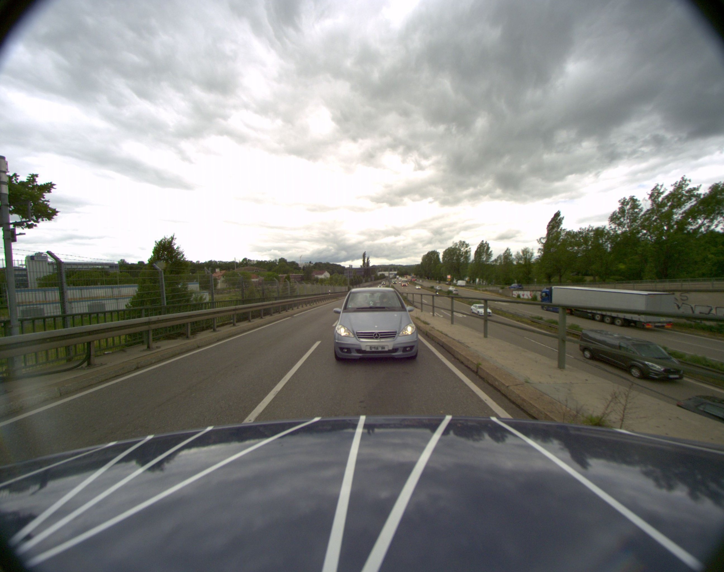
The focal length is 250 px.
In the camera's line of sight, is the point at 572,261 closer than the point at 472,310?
No

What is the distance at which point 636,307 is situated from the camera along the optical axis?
27.1m

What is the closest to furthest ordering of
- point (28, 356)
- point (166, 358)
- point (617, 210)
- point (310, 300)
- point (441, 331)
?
point (28, 356), point (166, 358), point (441, 331), point (310, 300), point (617, 210)

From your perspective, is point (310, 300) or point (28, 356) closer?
point (28, 356)

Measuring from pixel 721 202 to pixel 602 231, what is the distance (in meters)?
13.5

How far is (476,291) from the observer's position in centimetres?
7811

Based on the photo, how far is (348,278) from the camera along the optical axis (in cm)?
6664

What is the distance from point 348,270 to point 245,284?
57440 millimetres

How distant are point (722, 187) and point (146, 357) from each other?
66.1m

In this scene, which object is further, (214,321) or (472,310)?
(472,310)

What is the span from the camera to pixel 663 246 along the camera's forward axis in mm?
40616

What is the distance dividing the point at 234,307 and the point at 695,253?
6115 cm

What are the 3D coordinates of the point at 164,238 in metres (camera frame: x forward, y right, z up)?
(10.66, -8.34, 2.12)

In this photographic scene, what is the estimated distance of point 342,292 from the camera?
50.4 m

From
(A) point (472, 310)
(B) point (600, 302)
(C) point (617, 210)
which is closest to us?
(B) point (600, 302)

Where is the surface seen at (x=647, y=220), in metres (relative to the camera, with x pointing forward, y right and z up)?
(46.70, 52.12, 12.48)

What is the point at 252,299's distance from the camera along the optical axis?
13.8 metres

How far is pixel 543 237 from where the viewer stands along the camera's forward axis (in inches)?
2386

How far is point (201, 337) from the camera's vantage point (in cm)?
849

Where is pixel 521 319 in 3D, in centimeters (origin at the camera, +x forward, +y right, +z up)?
(3209, 1995, -392)

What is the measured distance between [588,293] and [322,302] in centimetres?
3420

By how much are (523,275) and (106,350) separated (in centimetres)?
9306

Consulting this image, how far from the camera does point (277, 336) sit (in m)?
9.26
